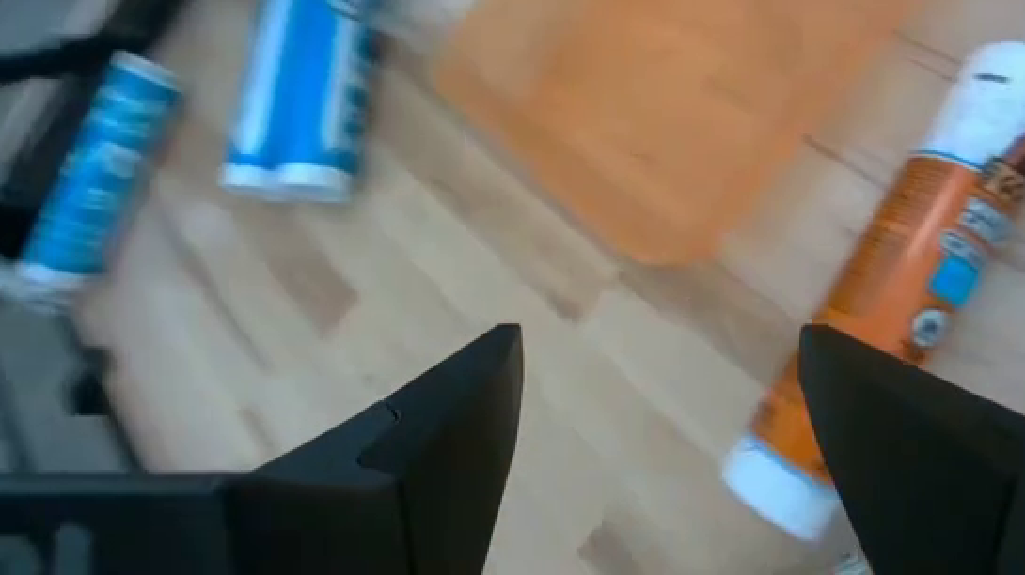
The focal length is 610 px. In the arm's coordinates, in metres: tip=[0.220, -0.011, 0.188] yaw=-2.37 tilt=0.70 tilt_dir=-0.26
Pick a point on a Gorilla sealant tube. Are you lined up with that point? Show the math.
Gorilla sealant tube: pixel (946, 215)
Going straight down, the gripper lands at: (792, 356)
Offset right in the image ≈ 0.067 m
Offset up in the image ≈ 0.053 m
Image right, in the arm's axes = (cos(yaw), sin(yaw)) = (cos(-2.37), sin(-2.37)) = (-0.717, -0.697)
Image up, in the arm's axes = (-sin(yaw), cos(yaw)) = (0.697, -0.717)
Move = offset right × image right + offset up × image up = 0.067 × (-0.717, -0.697) + 0.053 × (0.697, -0.717) = (-0.011, -0.085) m
Goal = tip + move = (0.220, -0.011) + (-0.011, -0.085) = (0.209, -0.096) m
Length of the move = √((-0.011)² + (-0.085)²) = 0.086 m
Lined up (within 0.02 m)? 0.086 ≥ 0.02, so no
